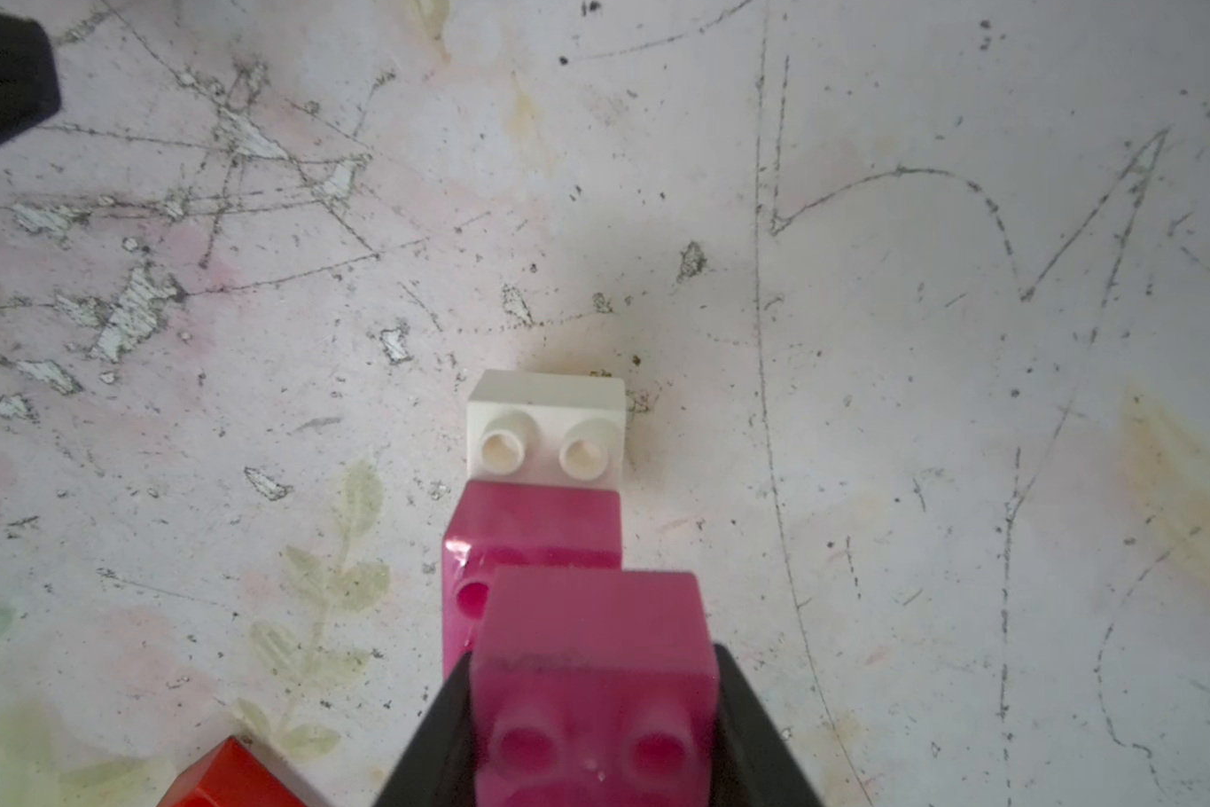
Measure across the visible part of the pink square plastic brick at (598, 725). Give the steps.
Real size ≈ 3.1 cm
Opposite edges: (475, 722), (712, 729)
Size in pixels = √((712 − 475)² + (729 − 722)²) = 237 px
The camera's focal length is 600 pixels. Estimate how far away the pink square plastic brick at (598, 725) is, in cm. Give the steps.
Depth = focal length × real size / size in pixels = 600 × 3.1 / 237 = 7.8 cm
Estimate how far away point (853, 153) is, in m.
0.157
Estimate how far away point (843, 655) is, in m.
0.196
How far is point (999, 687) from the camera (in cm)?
19.7
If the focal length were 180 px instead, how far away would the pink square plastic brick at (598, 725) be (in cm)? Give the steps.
Depth = focal length × real size / size in pixels = 180 × 3.1 / 237 = 2.4 cm
